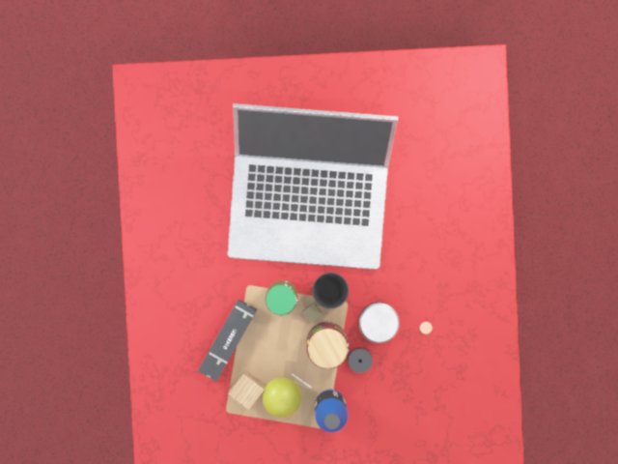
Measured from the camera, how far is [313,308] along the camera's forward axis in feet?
8.263

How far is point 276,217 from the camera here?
252.9cm

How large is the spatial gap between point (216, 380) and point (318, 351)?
9.51 inches

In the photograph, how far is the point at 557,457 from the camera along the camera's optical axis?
3.247 m

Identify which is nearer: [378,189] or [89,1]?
[378,189]

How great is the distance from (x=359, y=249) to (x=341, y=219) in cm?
7.5

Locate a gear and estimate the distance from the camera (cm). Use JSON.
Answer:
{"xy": [357, 356], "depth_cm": 252.9}

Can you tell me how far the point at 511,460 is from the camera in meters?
2.561

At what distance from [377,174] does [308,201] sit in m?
0.156

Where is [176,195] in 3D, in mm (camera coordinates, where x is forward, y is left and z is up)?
(2540, 282, 77)

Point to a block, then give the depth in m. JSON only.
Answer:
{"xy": [246, 390], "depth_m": 2.499}

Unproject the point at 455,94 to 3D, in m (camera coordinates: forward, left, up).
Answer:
(2.533, -0.310, 0.292)

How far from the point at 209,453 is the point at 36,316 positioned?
88.7 centimetres

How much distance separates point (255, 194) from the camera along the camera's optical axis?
2528 millimetres

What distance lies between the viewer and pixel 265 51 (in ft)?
10.521

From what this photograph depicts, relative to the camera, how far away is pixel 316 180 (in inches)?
99.45

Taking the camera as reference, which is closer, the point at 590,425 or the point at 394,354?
the point at 394,354

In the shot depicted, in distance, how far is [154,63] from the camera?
2.530 meters

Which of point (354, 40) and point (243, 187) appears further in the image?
point (354, 40)
